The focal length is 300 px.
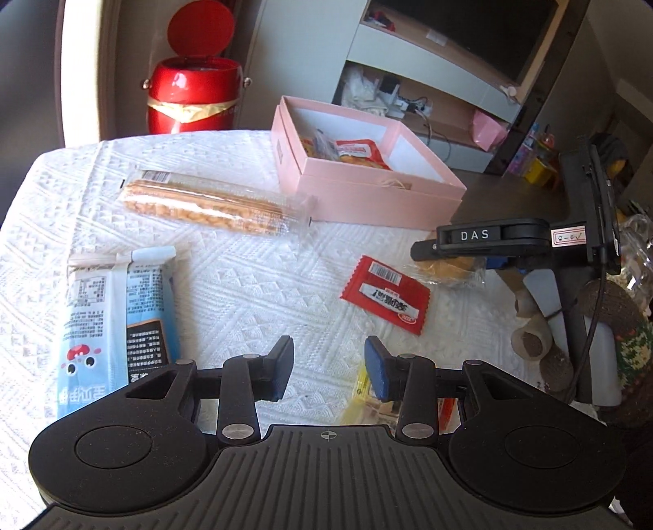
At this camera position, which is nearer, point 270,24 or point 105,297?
point 105,297

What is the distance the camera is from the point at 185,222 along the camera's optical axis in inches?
9.92

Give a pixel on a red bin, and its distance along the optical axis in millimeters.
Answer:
(192, 94), 574 millimeters

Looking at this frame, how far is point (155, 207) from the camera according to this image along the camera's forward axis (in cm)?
22.8

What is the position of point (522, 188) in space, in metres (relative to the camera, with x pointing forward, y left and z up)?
(2.554, -1.965, 0.810)

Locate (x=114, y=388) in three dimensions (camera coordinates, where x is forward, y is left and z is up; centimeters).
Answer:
(12.9, 11.7, -6.5)

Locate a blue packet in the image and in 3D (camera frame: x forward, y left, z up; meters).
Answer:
[118,322], at (0.155, 0.128, -0.033)

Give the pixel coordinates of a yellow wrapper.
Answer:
(359, 391)

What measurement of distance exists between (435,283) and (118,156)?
39.1 cm

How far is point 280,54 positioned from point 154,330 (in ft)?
4.12

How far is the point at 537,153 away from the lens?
8.971ft

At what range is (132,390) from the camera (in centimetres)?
6.8

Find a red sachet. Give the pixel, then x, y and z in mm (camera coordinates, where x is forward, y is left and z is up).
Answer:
(386, 296), at (253, -50, -23)

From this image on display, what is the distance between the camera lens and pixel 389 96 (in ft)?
5.64

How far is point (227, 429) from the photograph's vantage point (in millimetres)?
61

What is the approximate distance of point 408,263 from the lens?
0.986ft

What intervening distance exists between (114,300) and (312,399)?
14.3 centimetres

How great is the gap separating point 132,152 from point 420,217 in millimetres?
359

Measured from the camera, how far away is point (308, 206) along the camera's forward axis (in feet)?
0.90

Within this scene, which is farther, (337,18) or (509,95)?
(509,95)

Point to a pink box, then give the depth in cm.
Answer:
(367, 192), 29.0 cm

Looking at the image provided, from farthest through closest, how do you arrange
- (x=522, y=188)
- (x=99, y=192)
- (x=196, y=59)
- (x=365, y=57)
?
(x=522, y=188), (x=365, y=57), (x=196, y=59), (x=99, y=192)
